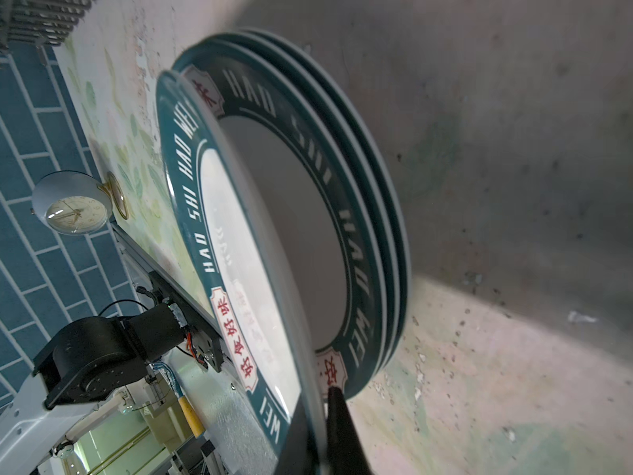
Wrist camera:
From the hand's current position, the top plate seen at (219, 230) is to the left.
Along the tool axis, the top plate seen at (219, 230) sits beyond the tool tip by 10.0 cm.
